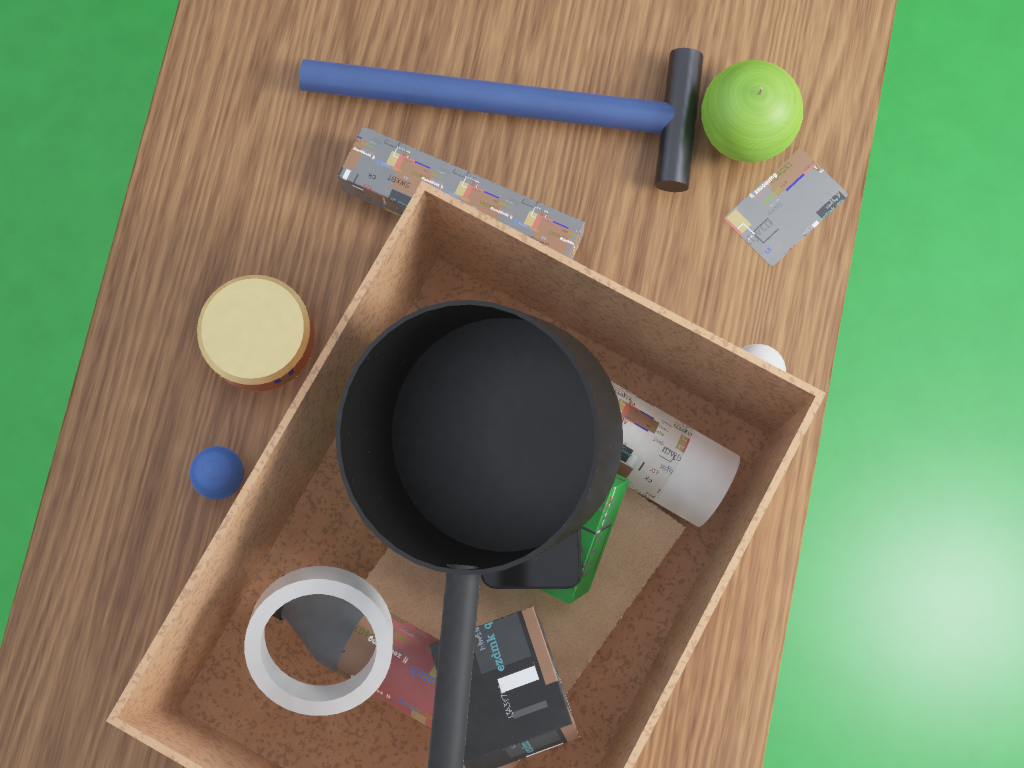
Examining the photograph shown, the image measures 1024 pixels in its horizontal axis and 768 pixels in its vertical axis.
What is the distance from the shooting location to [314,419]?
0.99m

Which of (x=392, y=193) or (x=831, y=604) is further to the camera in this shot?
(x=831, y=604)

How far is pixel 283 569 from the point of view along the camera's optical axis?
1071 mm

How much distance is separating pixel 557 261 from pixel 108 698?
467 mm

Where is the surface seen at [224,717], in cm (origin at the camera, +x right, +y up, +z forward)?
(-21.1, -24.5, 105.1)

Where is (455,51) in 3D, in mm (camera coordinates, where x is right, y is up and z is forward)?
(-45, 268, 1151)

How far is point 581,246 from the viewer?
1.12 meters

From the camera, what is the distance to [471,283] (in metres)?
1.11

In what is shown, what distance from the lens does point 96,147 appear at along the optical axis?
6.729 ft

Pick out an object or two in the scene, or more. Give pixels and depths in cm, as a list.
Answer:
- box (513, 693): 91.8 cm
- can (256, 333): 107.2 cm

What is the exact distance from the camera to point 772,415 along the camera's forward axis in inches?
40.53

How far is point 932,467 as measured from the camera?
1960mm

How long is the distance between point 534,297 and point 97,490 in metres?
0.36

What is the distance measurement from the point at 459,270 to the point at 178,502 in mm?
278

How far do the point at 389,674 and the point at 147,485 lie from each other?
0.26 meters

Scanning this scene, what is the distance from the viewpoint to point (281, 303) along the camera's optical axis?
107.6 centimetres

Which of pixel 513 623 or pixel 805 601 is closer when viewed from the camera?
pixel 513 623

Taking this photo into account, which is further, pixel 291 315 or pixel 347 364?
pixel 291 315
